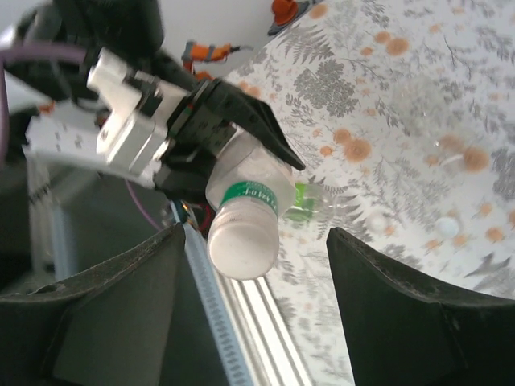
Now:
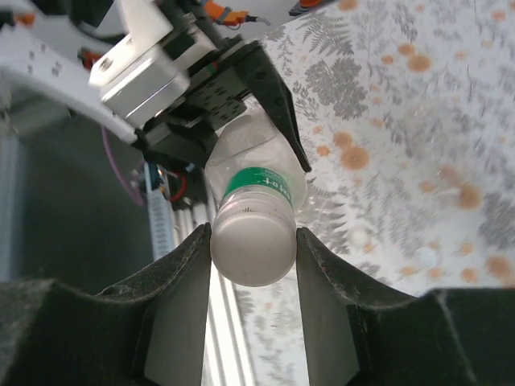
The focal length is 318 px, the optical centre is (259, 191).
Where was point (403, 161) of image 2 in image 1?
[403, 141]
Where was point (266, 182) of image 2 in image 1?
[246, 192]
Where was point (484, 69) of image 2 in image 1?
[461, 34]
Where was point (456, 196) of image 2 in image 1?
[463, 162]
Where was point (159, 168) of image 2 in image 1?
[184, 203]
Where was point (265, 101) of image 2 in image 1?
[242, 122]
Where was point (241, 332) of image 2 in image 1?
[288, 336]
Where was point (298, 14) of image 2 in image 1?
[276, 32]
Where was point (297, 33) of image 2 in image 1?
[278, 50]
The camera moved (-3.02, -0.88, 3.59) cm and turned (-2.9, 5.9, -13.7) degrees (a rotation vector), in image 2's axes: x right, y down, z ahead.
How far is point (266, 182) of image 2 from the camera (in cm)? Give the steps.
In image 1: (246, 192)
Lens distortion: small
Corrected for the turn = (246, 192) rotated by (2.9, -5.9, 13.7) degrees = (215, 169)
Parallax in x = 215 − 266 = -51 px
Pixels from centre = 215 − 259 = -44 px
Depth = (focal length × move right − pixels from centre × move ahead) / parallax = (318 × (-3.02) − (-44) × 3.59) / (-51) = (-960.36 − (-157.96)) / (-51) = -802.4 / (-51) = 15.7 cm
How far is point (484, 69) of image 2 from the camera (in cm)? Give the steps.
In image 1: (461, 34)
Lens distortion: small
Corrected for the turn = (461, 34) rotated by (2.9, -5.9, 13.7) degrees = (453, 71)
Parallax in x = 453 − 484 = -31 px
Pixels from centre = 453 − 259 = 194 px
Depth = (focal length × move right − pixels from centre × move ahead) / parallax = (318 × (-3.02) − 194 × 3.59) / (-31) = (-960.36 − 696.46) / (-31) = -1656.82 / (-31) = 53.4 cm
